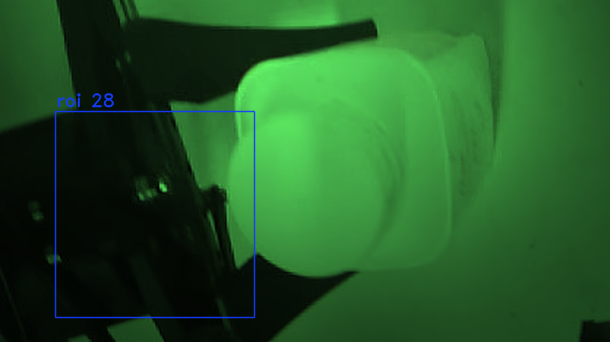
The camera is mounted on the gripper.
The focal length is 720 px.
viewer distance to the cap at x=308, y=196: 16 centimeters
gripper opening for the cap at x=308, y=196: 4 centimeters
